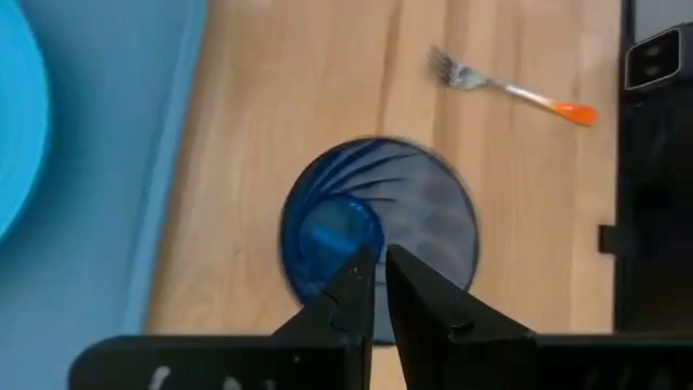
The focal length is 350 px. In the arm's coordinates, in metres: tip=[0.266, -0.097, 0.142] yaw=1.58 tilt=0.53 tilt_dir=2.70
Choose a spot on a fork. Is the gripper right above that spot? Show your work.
Fork: pixel (462, 77)
Where the gripper would land: (312, 250)
Gap right in the image ≈ 0.123 m
Gap up in the image ≈ 0.143 m
Image right, in the arm's axes = (cos(yaw), sin(yaw)) = (cos(1.58), sin(1.58)) = (-0.009, 1.000)
Image up, in the arm's axes = (-sin(yaw), cos(yaw)) = (-1.000, -0.009)
Move = gap right · image right + gap up · image up = 0.123 · (-0.009, 1.000) + 0.143 · (-1.000, -0.009) = (-0.144, 0.122) m
New position = tip + move = (0.266, -0.097) + (-0.144, 0.122) = (0.122, 0.025) m
Distance to move = √((-0.144)² + 0.122²) = 0.189 m
Lined up (within 0.02 m)? 0.189 ≥ 0.02, so no
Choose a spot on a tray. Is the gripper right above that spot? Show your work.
Tray: pixel (119, 44)
Where the gripper would land: (312, 250)
Gap right in the image ≈ -0.137 m
Gap up in the image ≈ 0.140 m
Image right, in the arm's axes = (cos(yaw), sin(yaw)) = (cos(1.58), sin(1.58)) = (-0.009, 1.000)
Image up, in the arm's axes = (-sin(yaw), cos(yaw)) = (-1.000, -0.009)
Move = gap right · image right + gap up · image up = -0.137 · (-0.009, 1.000) + 0.140 · (-1.000, -0.009) = (-0.139, -0.138) m
New position = tip + move = (0.266, -0.097) + (-0.139, -0.138) = (0.127, -0.235) m
Distance to move = √((-0.139)² + (-0.138)²) = 0.196 m
Lined up (within 0.02 m)? 0.196 ≥ 0.02, so no
